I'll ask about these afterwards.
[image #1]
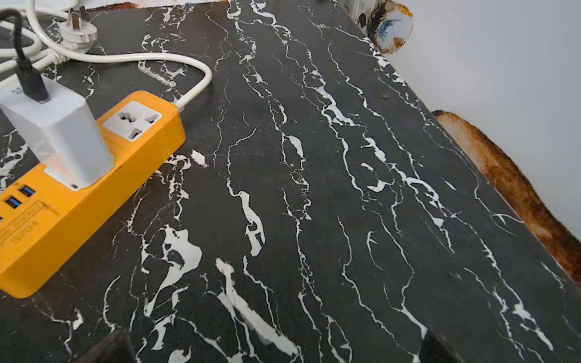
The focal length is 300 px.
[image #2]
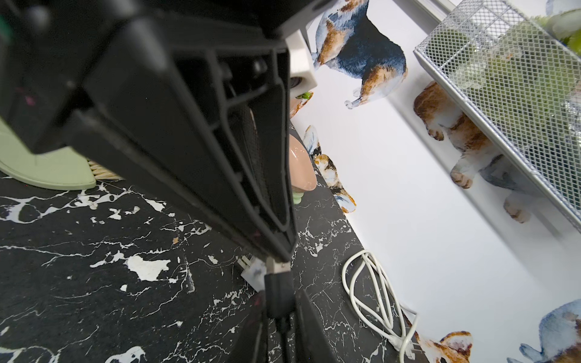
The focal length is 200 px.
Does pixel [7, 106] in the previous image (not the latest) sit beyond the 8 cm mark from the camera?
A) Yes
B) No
A) Yes
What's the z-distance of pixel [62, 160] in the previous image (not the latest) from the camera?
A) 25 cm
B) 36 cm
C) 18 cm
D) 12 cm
C) 18 cm
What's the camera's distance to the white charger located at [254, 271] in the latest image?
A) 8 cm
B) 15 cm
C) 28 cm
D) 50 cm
C) 28 cm
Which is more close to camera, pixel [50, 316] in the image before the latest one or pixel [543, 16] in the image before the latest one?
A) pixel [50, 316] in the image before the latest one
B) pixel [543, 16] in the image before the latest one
A) pixel [50, 316] in the image before the latest one
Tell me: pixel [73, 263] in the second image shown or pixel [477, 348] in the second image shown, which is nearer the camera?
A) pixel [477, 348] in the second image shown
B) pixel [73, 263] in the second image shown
B) pixel [73, 263] in the second image shown
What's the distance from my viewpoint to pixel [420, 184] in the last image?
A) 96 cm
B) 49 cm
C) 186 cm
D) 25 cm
B) 49 cm
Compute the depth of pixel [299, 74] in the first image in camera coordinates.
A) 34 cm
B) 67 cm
A) 34 cm
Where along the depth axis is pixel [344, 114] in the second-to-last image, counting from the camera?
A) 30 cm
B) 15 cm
A) 30 cm
